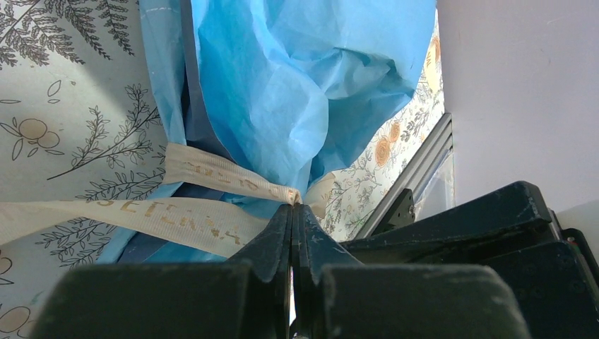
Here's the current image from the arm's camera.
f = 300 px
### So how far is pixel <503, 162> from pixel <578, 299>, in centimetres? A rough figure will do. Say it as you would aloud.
fifty-five centimetres

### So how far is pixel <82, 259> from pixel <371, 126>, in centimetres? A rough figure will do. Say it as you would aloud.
eighteen centimetres

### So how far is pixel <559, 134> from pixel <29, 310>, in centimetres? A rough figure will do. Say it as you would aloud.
sixty-eight centimetres

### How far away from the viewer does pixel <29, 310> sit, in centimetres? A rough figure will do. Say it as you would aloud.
fifteen centimetres

